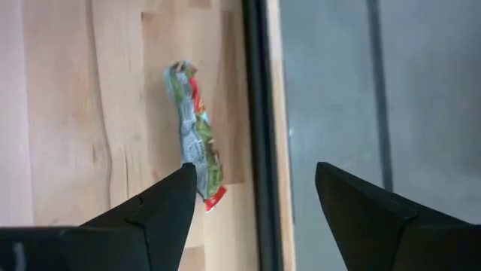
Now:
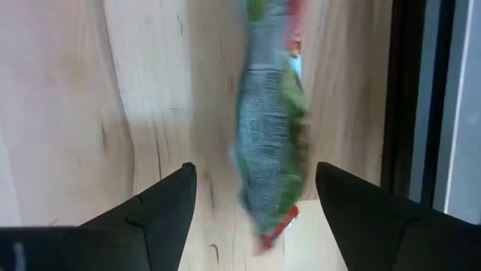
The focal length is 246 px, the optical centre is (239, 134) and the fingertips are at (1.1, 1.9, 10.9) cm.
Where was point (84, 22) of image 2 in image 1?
[88, 95]
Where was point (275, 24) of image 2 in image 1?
[189, 102]
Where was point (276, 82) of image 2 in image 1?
[195, 127]
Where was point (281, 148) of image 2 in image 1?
[205, 157]
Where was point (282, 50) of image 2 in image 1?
[195, 113]
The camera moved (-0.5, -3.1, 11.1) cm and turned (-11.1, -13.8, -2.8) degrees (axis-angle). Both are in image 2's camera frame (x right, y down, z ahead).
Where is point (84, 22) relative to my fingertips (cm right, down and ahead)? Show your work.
Same point in image 1: (88, 95)
Lens distortion: small
With the camera's turn undone = (88, 95) rotated by (11.1, 13.8, 2.8) degrees = (158, 45)
Parallax in x = 158 - 84 = 74 px
Pixels from centre = 158 - 239 = -81 px
Depth = (focal length * move right - pixels from centre * move ahead) / parallax = (246 * (-0.5) - (-81) * 11.1) / 74 = (-123 - (-899.1)) / 74 = 776.1 / 74 = 10.5 cm
Right of the camera = (x - centre x) * depth / focal length = (84 - 239) * 10.5 / 246 = -6.6 cm
Down from the camera = (y - centre y) * depth / focal length = (22 - 134) * 10.5 / 246 = -4.8 cm
From the fingertips = (right, down, depth) - fingertips = (-6.6, -4.8, 10.5) - (1.1, 1.9, 10.9) = (-7.7, -6.7, -0.4) cm
Would the fingertips close on that exact spot? no
